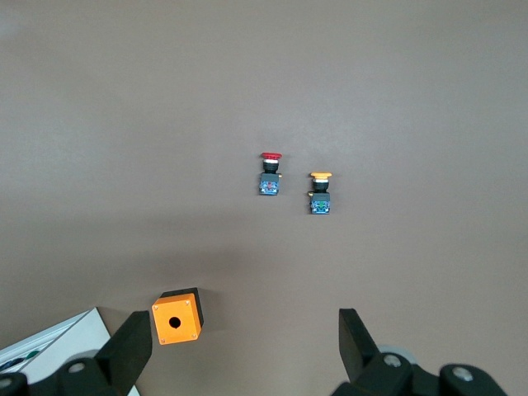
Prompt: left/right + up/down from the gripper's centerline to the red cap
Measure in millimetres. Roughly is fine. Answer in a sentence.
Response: Move the gripper 20 millimeters to the right and 89 millimeters up.

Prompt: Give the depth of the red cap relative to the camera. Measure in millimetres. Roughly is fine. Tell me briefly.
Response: About 586 millimeters.

